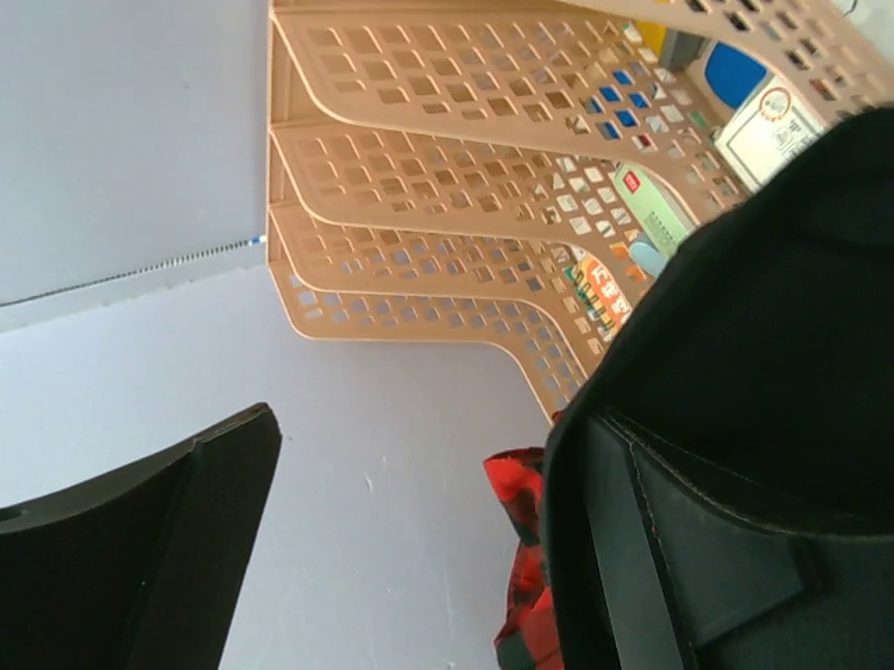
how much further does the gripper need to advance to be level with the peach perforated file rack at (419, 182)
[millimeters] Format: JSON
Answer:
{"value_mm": 242}
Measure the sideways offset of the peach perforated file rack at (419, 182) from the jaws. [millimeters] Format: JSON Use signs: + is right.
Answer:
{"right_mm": -13}
